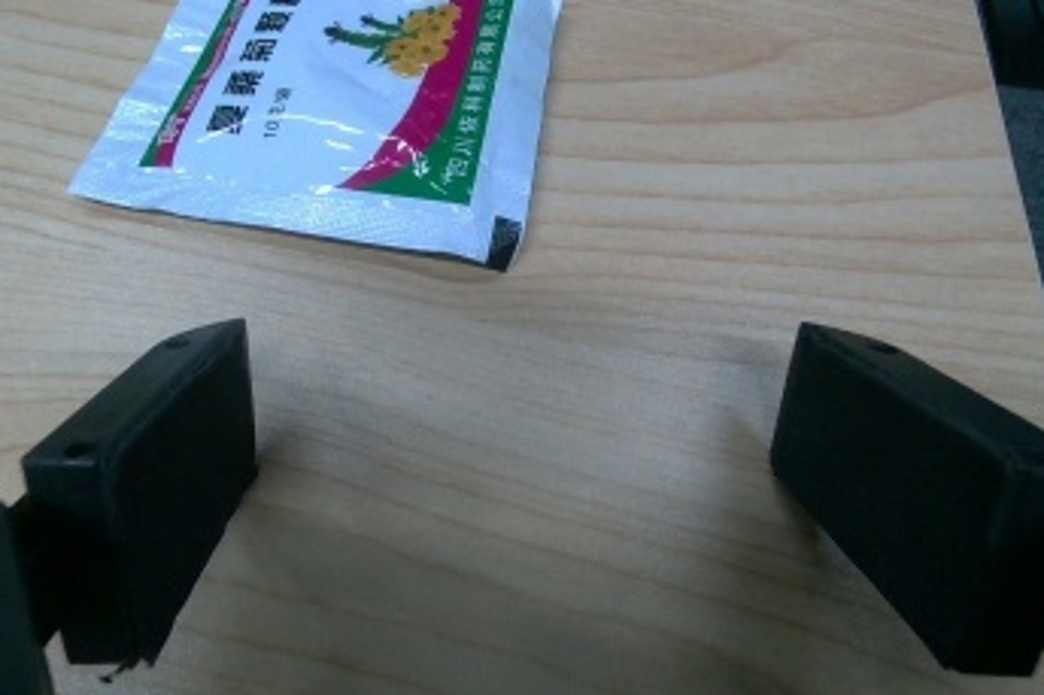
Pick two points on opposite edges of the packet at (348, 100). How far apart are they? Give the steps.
Physical size: about 8.4 cm
Opposite edges: (146, 66), (538, 133)
Apparent size = sqrt((538 - 146)^2 + (133 - 66)^2) = 398 px
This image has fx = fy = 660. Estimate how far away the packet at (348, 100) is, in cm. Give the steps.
Depth = focal length * physical size / apparent size = 660 * 8.4 / 398 = 13.9 cm
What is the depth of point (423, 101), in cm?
12.7
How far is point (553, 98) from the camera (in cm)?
13.7
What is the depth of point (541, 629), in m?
0.090
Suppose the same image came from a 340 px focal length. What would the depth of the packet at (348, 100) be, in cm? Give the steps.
Depth = focal length * physical size / apparent size = 340 * 8.4 / 398 = 7.2 cm
